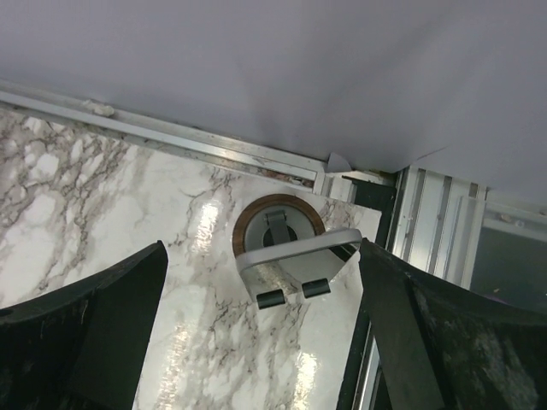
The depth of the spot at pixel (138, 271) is 120 mm.
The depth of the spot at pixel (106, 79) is 305 mm.
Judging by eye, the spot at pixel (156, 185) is 335 mm from the camera.
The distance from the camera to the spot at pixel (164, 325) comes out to 324 mm.
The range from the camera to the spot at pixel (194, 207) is 336 mm.
